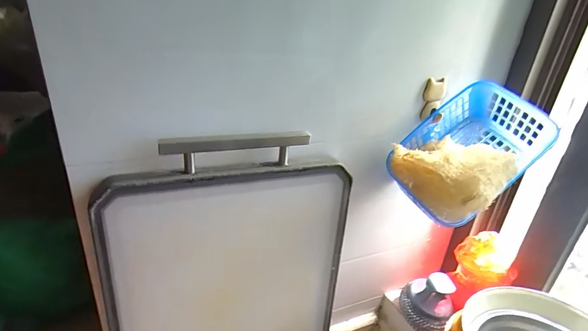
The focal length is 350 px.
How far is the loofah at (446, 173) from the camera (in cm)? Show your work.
Opposite edges: (393, 144), (516, 174)
Physical span ≈ 15.1 cm
Apparent span = √((516 − 393)² + (174 − 144)²) = 127 px
Distance = focal length × physical span ÷ apparent span = 350 × 15.1 ÷ 127 = 41.6 cm
